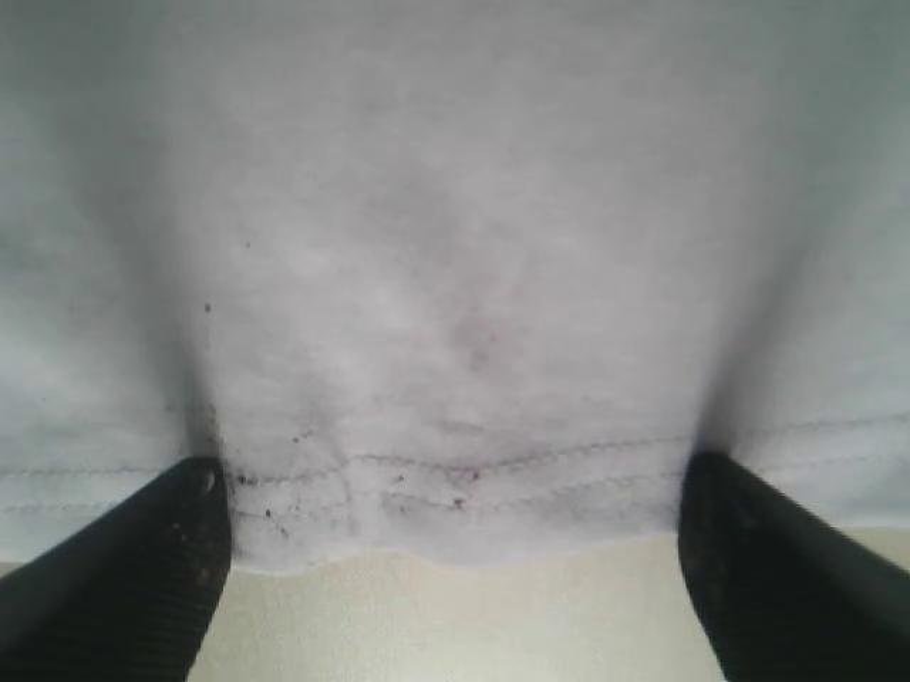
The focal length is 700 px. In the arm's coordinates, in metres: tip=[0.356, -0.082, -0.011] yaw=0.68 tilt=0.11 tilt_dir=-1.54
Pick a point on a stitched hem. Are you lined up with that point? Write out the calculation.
Stitched hem: pixel (455, 485)
Spot straight below the gripper: (451, 486)
Error right in the picture ≈ 0.001 m
Error up in the picture ≈ 0.001 m
Picture right, in the arm's axes = (cos(yaw), sin(yaw)) = (cos(0.68), sin(0.68)) = (0.778, 0.629)
Picture up, in the arm's axes = (-sin(yaw), cos(yaw)) = (-0.629, 0.778)
Move = error right × picture right + error up × picture up = 0.001 × (0.778, 0.629) + 0.001 × (-0.629, 0.778) = (0.000, 0.001) m
New position = tip + move = (0.356, -0.082) + (0.000, 0.001) = (0.356, -0.081) m
Distance to move = √(0.000² + 0.001²) = 0.001 m
Lined up (within 0.02 m)? 0.001 < 0.02, so yes
